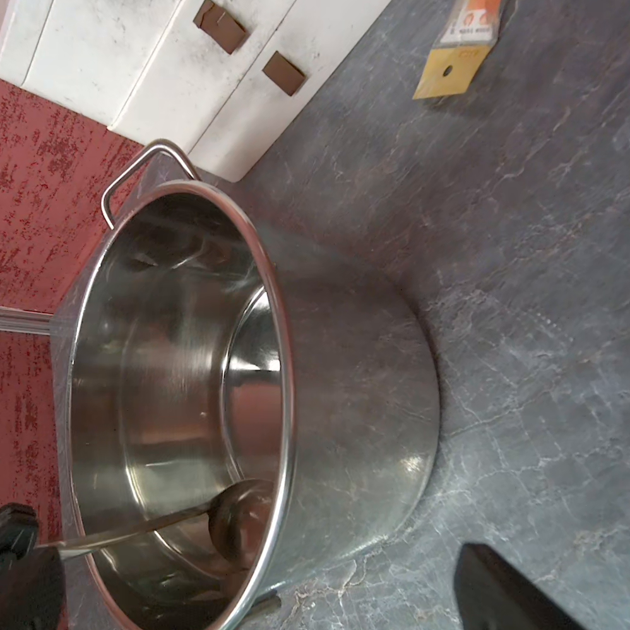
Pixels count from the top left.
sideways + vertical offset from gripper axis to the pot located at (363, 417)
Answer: Shift 5.6 cm to the right and 4.9 cm down.
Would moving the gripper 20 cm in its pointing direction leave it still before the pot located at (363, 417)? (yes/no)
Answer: No
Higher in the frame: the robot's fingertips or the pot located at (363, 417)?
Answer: In the frame, the pot located at (363, 417) appears higher than the robot's fingertips.
